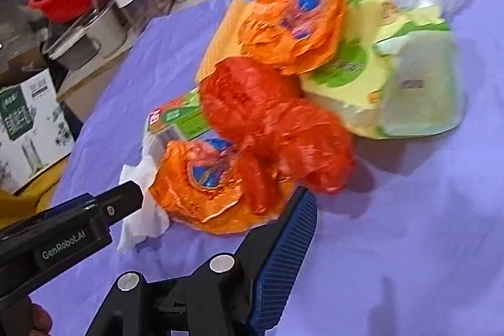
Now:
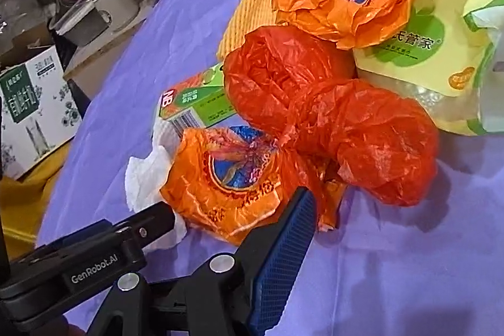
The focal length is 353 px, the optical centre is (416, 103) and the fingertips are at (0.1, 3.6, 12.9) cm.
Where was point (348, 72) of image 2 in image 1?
[294, 92]
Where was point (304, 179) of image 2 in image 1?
[258, 176]
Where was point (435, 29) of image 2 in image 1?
[361, 56]
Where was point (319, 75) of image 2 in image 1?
[271, 95]
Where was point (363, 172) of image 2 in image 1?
[295, 166]
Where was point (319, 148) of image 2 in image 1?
[269, 152]
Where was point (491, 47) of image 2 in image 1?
[394, 70]
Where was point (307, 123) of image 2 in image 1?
[259, 132]
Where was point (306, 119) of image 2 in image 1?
[257, 129]
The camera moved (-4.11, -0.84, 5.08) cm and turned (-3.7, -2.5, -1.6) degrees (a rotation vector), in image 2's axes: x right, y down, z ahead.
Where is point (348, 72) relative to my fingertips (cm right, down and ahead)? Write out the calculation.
Same point in image 1: (294, 92)
Lens distortion: too large to triangulate
Depth by eye: about 22.7 cm
Right of the camera = (x - centre x) * depth / focal length = (348 - 416) * 22.7 / 353 = -4.4 cm
Down from the camera = (y - centre y) * depth / focal length = (72 - 103) * 22.7 / 353 = -2.0 cm
From the fingertips = (right, down, depth) - fingertips = (-4.4, -2.0, 22.7) - (0.1, 3.6, 12.9) = (-4.5, -5.6, 9.8) cm
Between the fingers? no
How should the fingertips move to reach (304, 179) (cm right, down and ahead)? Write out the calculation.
Same point in image 1: (258, 176)
Lens distortion: too large to triangulate
Depth by eye: about 18.5 cm
Right of the camera: about -6.2 cm
Down from the camera: about 4.2 cm
From the fingertips = (right, down, depth) - fingertips = (-6.2, 4.2, 18.5) - (0.1, 3.6, 12.9) = (-6.3, 0.6, 5.6) cm
Between the fingers? no
